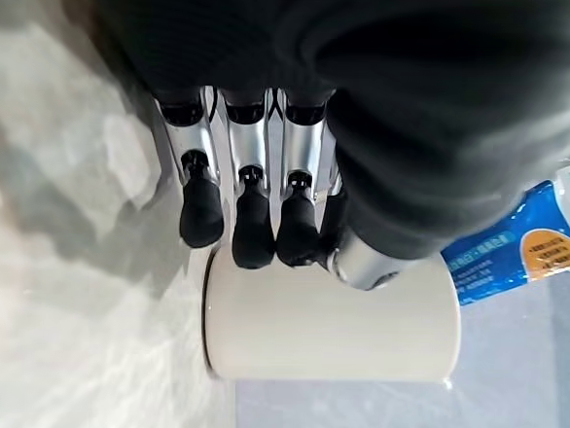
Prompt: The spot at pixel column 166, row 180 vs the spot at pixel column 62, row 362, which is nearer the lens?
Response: That would be the spot at pixel column 62, row 362.

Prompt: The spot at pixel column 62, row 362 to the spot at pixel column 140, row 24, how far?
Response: My estimate is 0.079 meters.

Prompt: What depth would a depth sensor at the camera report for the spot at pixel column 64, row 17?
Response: Maybe 0.065 meters.

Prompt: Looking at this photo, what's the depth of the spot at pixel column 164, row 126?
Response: 0.118 meters, roughly.

